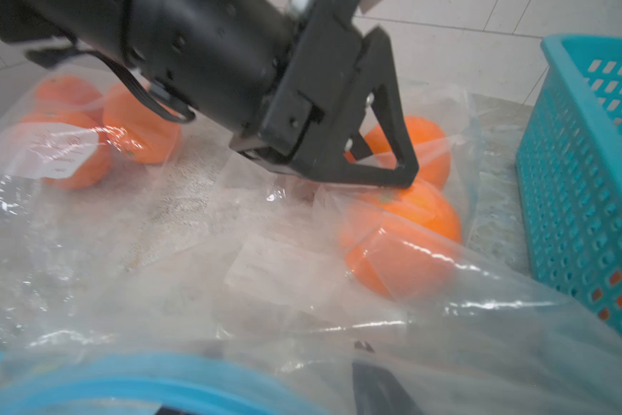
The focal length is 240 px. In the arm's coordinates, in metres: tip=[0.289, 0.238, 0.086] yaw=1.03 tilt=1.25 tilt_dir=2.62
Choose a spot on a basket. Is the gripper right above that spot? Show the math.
Basket: pixel (562, 204)
Spot straight below the gripper: (296, 389)
Error right in the picture ≈ 0.189 m
Error up in the picture ≈ 0.091 m
Picture right, in the arm's axes = (cos(yaw), sin(yaw)) = (cos(1.03), sin(1.03)) = (0.515, 0.857)
Picture up, in the arm's axes = (-sin(yaw), cos(yaw)) = (-0.857, 0.515)
Move = error right × picture right + error up × picture up = 0.189 × (0.515, 0.857) + 0.091 × (-0.857, 0.515) = (0.019, 0.209) m
Goal = tip + move = (0.289, 0.238) + (0.019, 0.209) = (0.308, 0.447) m
Length of the move = √(0.019² + 0.209²) = 0.210 m
Lined up (within 0.02 m)? 0.210 ≥ 0.02, so no
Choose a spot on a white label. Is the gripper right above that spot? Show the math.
White label: pixel (34, 150)
Spot straight below the gripper: (296, 389)
Error right in the picture ≈ -0.235 m
Error up in the picture ≈ 0.155 m
Picture right, in the arm's axes = (cos(yaw), sin(yaw)) = (cos(1.03), sin(1.03)) = (0.515, 0.857)
Picture up, in the arm's axes = (-sin(yaw), cos(yaw)) = (-0.857, 0.515)
Move = error right × picture right + error up × picture up = -0.235 × (0.515, 0.857) + 0.155 × (-0.857, 0.515) = (-0.254, -0.122) m
Goal = tip + move = (0.289, 0.238) + (-0.254, -0.122) = (0.035, 0.116) m
Length of the move = √((-0.254)² + (-0.122)²) = 0.282 m
Lined up (within 0.02 m)? 0.282 ≥ 0.02, so no
